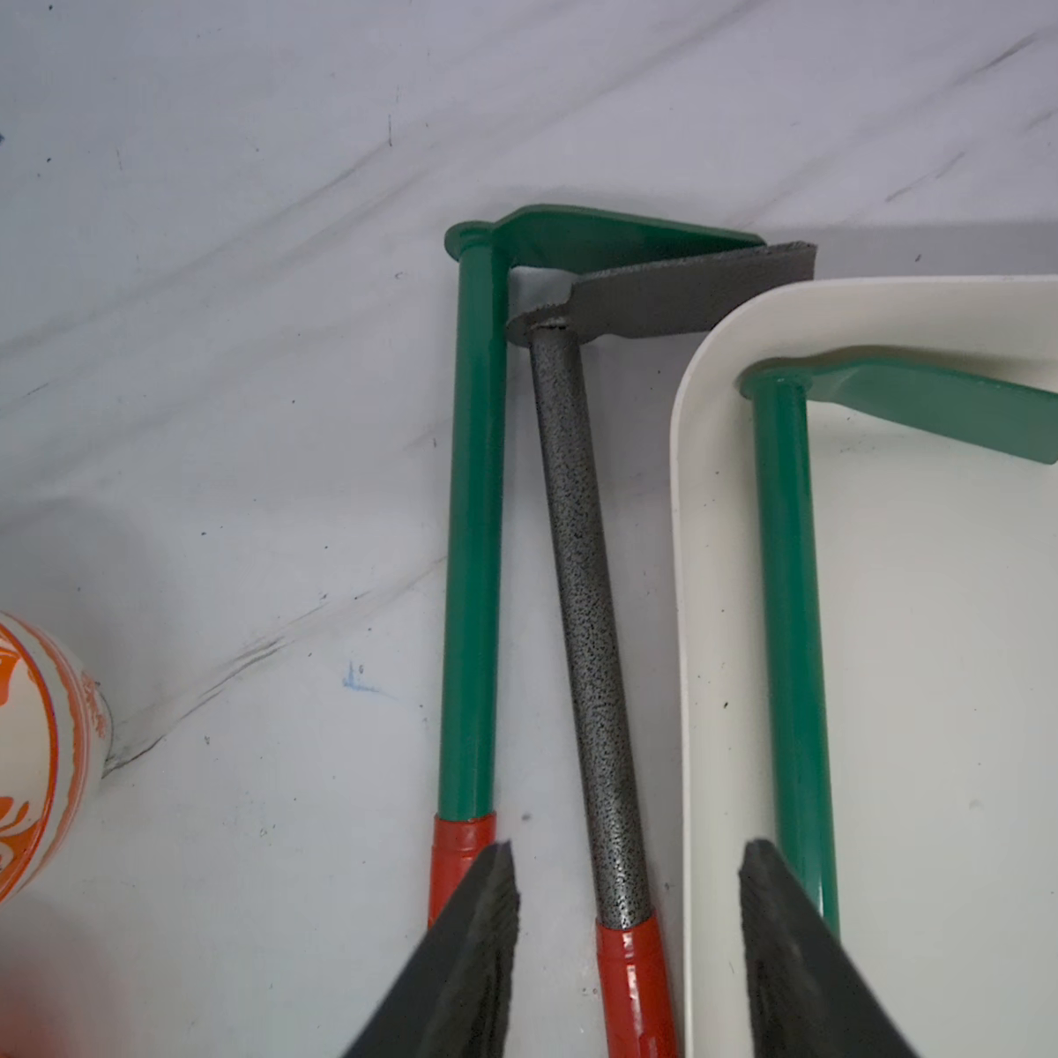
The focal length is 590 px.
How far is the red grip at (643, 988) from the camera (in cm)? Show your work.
Real span ≈ 2.5 cm
Edge pixels: (602, 994), (668, 986)
Span in the image = √((668 - 602)² + (994 - 986)²) = 66 px
Depth = focal length × real span / span in the image = 590 × 2.5 / 66 = 22.3 cm
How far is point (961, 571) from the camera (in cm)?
25.5
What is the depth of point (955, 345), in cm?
23.3
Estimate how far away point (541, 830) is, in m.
0.25
